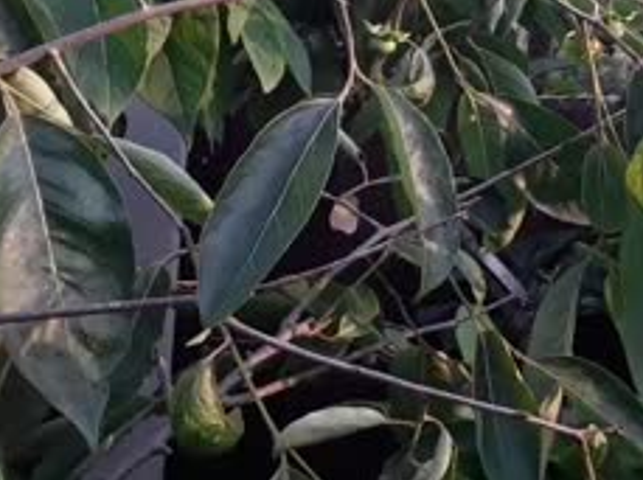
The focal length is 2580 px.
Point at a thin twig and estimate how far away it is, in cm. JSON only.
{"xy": [405, 383], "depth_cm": 123.4}
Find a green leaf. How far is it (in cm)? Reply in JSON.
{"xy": [54, 262], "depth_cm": 107.4}
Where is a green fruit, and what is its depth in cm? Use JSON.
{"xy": [203, 414], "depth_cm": 123.1}
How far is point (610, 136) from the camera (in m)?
1.323
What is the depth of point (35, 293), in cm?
106.5
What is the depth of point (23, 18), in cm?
116.7
